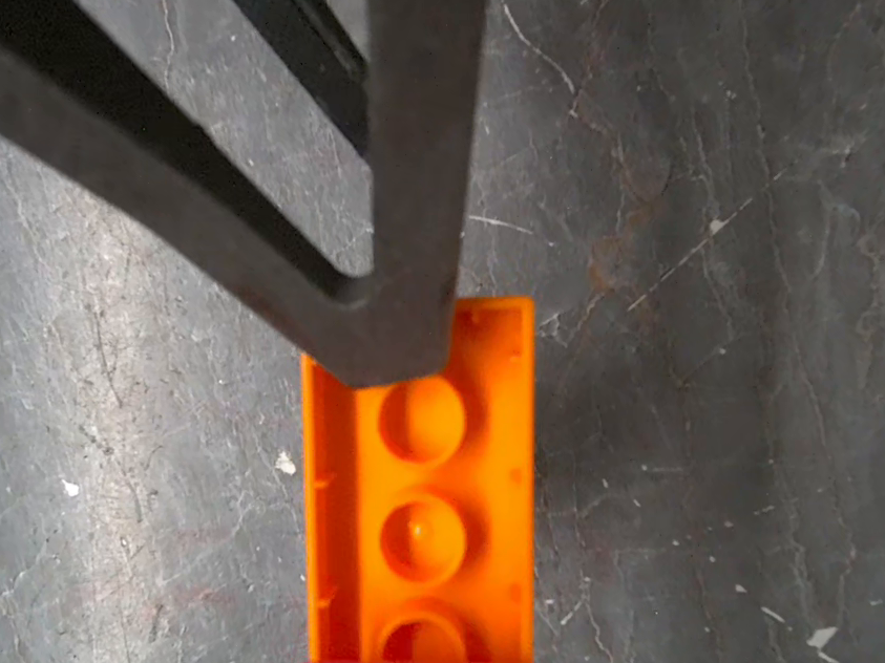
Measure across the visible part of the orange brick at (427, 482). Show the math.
Physical span ≈ 3.2 cm
Edge pixels: (304, 482), (533, 482)
Span in pixels = 533 - 304 = 229 px
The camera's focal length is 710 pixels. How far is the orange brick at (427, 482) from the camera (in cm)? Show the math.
Depth = focal length × physical span / span in pixels = 710 × 3.2 / 229 = 9.9 cm
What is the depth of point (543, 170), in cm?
22.1
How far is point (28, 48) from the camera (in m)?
0.064
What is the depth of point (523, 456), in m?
0.099
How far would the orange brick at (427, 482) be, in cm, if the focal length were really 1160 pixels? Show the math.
Depth = focal length × physical span / span in pixels = 1160 × 3.2 / 229 = 16.2 cm
